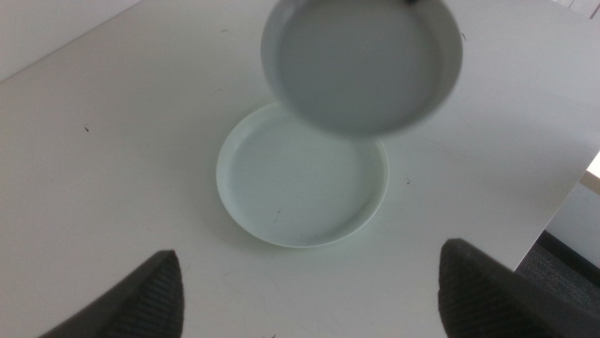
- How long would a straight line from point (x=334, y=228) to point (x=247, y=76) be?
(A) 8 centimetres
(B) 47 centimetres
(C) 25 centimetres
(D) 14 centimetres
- (C) 25 centimetres
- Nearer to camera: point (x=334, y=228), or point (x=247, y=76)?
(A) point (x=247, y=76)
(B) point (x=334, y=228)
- (B) point (x=334, y=228)
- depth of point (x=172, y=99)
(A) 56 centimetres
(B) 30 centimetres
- (A) 56 centimetres
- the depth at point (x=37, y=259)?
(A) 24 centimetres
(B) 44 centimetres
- (B) 44 centimetres
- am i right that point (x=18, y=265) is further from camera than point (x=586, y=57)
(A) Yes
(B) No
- (B) No
